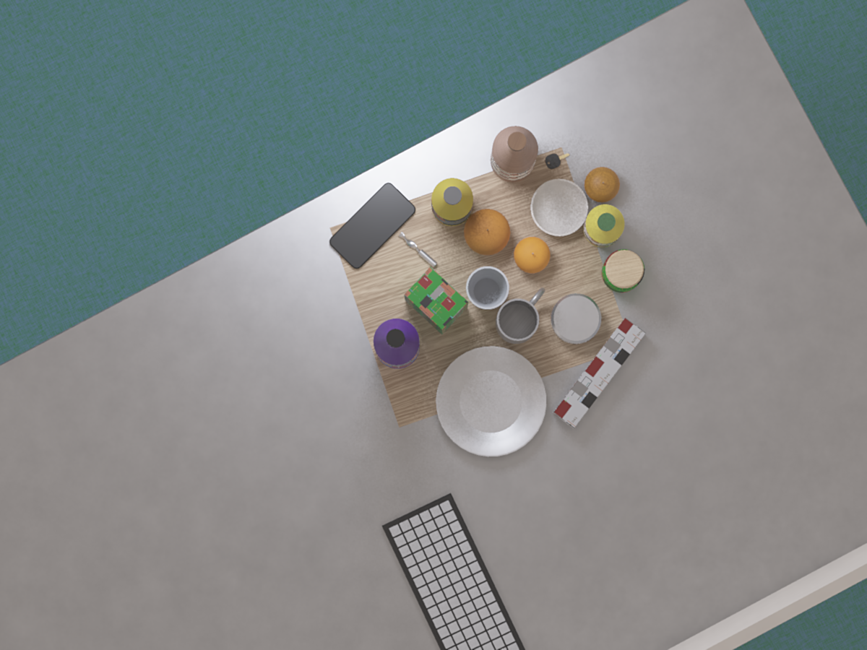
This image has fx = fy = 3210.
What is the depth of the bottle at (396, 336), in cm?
539.3
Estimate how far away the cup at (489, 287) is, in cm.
542.6
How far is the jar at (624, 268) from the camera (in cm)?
539.9
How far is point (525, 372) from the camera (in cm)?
546.0
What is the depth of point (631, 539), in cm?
546.1
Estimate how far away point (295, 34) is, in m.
6.30
